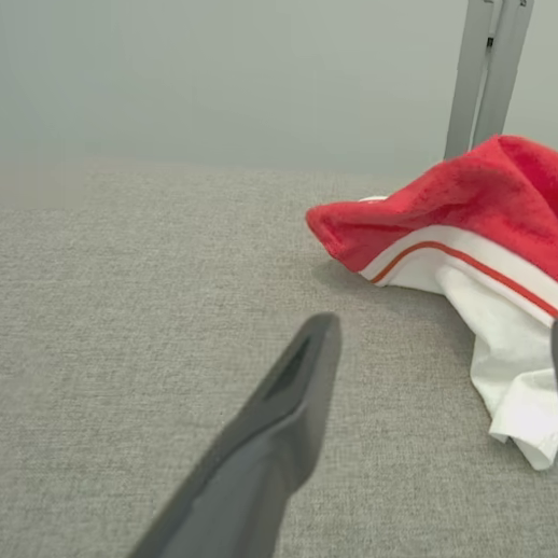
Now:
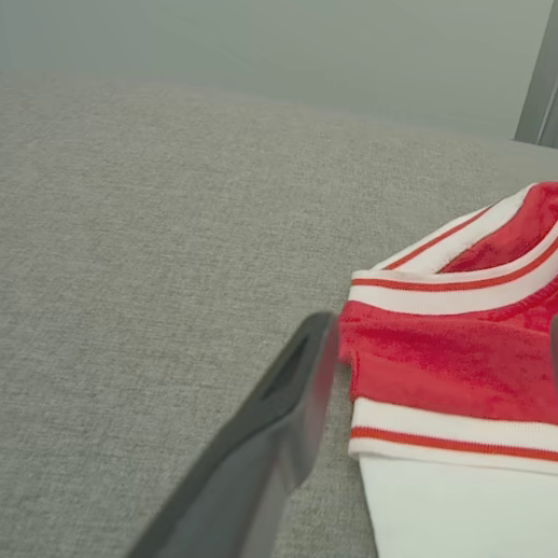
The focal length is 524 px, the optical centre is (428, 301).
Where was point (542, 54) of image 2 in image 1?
[457, 85]
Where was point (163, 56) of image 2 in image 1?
[76, 121]
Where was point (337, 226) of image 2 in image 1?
[250, 298]
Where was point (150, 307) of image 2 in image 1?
[54, 414]
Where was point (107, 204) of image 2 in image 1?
[7, 304]
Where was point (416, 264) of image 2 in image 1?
hidden
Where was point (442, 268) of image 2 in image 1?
moved
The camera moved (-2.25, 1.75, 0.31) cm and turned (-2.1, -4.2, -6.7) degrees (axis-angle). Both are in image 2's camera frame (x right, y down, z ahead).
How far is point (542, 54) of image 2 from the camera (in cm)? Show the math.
Match in image 1: (457, 85)
Lens distortion: small
With the camera's turn undone = (457, 85) rotated by (2.1, 4.2, 6.7) degrees = (523, 68)
Shift in x = 523 - 542 = -19 px
Pixels from centre = 523 - 428 = 95 px
Depth = (focal length · move right - pixels from centre · move ahead) / shift = (524 · (-2.25) - 95 · 0.31) / (-19) = (-1179 - 29.45) / (-19) = -1208.45 / (-19) = 63.6 cm
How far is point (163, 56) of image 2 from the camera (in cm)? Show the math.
Match in image 1: (76, 121)
Lens distortion: too large to triangulate
Depth by eye ≈ 65.4 cm
